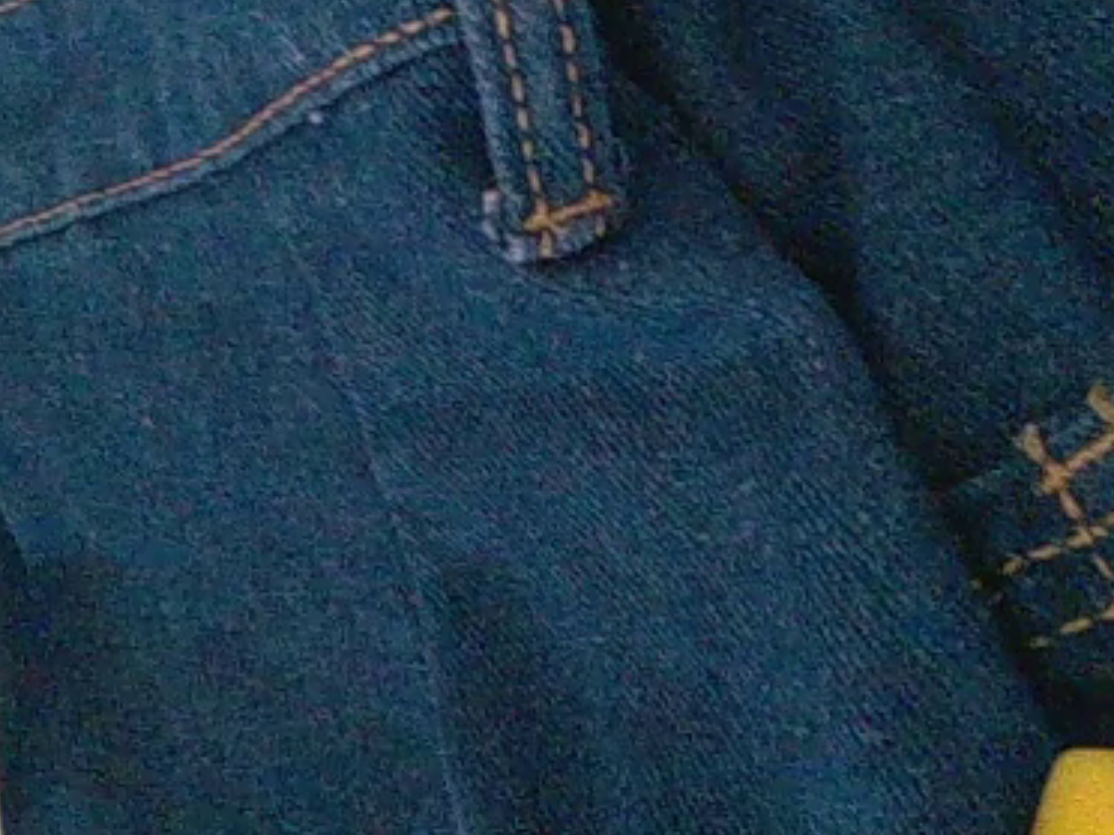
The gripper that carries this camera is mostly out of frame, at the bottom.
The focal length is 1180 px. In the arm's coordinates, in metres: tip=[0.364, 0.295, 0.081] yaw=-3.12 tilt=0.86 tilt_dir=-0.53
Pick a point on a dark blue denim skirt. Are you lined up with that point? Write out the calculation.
Dark blue denim skirt: pixel (621, 558)
Spot straight below the gripper: (728, 695)
Offset right in the image ≈ -0.015 m
Offset up in the image ≈ 0.012 m
Image right, in the arm's axes = (cos(yaw), sin(yaw)) = (cos(-3.12), sin(-3.12)) = (-1.000, -0.022)
Image up, in the arm's axes = (-sin(yaw), cos(yaw)) = (0.022, -1.000)
Move = offset right * image right + offset up * image up = -0.015 * (-1.000, -0.022) + 0.012 * (0.022, -1.000) = (0.015, -0.012) m
Target = tip + move = (0.364, 0.295) + (0.015, -0.012) = (0.379, 0.283) m
Length of the move = sqrt(0.015^2 + (-0.012)^2) = 0.019 m
Lined up (within 0.02 m)? 0.019 < 0.02, so yes
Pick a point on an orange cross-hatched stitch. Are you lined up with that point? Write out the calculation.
Orange cross-hatched stitch: pixel (1100, 525)
Spot straight below the gripper: (728, 695)
Offset right in the image ≈ 0.032 m
Offset up in the image ≈ 0.020 m
Image right, in the arm's axes = (cos(yaw), sin(yaw)) = (cos(-3.12), sin(-3.12)) = (-1.000, -0.022)
Image up, in the arm's axes = (-sin(yaw), cos(yaw)) = (0.022, -1.000)
Move = offset right * image right + offset up * image up = 0.032 * (-1.000, -0.022) + 0.020 * (0.022, -1.000) = (-0.032, -0.021) m
Target = tip + move = (0.364, 0.295) + (-0.032, -0.021) = (0.332, 0.274) m
Length of the move = sqrt((-0.032)^2 + (-0.021)^2) = 0.038 m
Lined up (within 0.02 m)? 0.038 >= 0.02, so no
